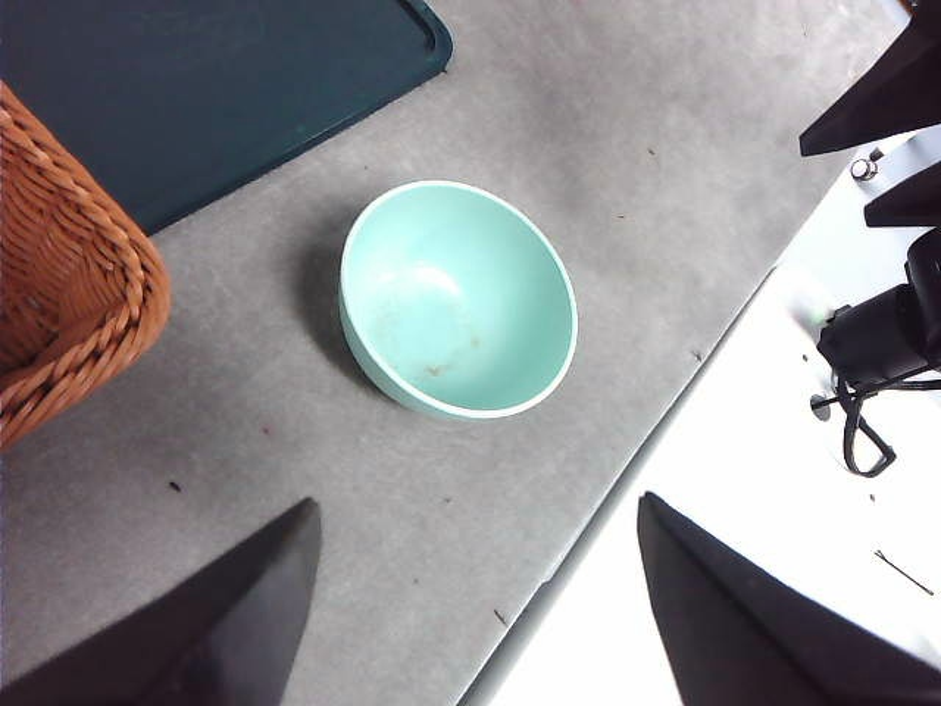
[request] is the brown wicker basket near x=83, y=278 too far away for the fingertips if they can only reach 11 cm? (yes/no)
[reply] Yes.
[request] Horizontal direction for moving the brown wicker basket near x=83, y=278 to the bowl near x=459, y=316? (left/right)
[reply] Right.
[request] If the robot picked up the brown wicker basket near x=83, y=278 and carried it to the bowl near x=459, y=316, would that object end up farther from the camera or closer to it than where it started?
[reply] Farther.
